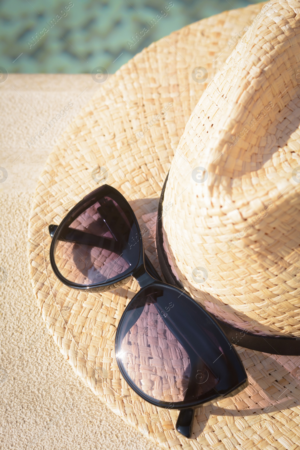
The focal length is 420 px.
> How far apart are the black sunglasses frame at (146, 282) and the sunglasses at (151, 317) in real space, point to point?
22 mm
> The black sunglasses frame at (146, 282) and the sunglasses lens at (159, 352): which is the larger item?
[a] the black sunglasses frame
[b] the sunglasses lens
[a] the black sunglasses frame
> Along the viewing direction, how far away is the sunglasses lens at (159, 352)?
[a] 902 mm
[b] 235 mm
[c] 576 mm
[d] 368 mm
[b] 235 mm
